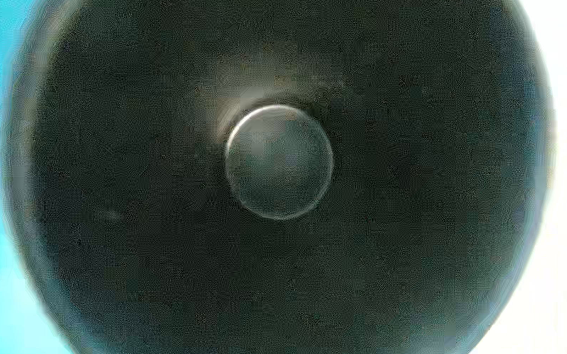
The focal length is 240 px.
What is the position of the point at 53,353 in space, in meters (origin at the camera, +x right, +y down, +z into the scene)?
(-0.043, 0.031, 0.043)

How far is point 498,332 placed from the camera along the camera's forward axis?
5.8 centimetres

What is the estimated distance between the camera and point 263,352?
0.239 ft

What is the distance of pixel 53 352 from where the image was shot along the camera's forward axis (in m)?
0.043

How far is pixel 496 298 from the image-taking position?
5.1 cm

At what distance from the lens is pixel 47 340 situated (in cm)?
4.3

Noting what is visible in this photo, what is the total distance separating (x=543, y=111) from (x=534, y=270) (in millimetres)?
36

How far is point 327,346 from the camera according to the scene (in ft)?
0.239

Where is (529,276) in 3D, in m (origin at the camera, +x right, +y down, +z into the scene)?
(0.061, 0.023, 0.055)

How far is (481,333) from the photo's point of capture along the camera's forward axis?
4.8 cm

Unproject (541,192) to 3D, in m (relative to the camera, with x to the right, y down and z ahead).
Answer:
(0.062, 0.003, 0.054)

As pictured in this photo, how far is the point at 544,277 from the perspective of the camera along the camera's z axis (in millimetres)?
54

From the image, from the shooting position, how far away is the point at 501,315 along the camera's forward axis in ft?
0.176
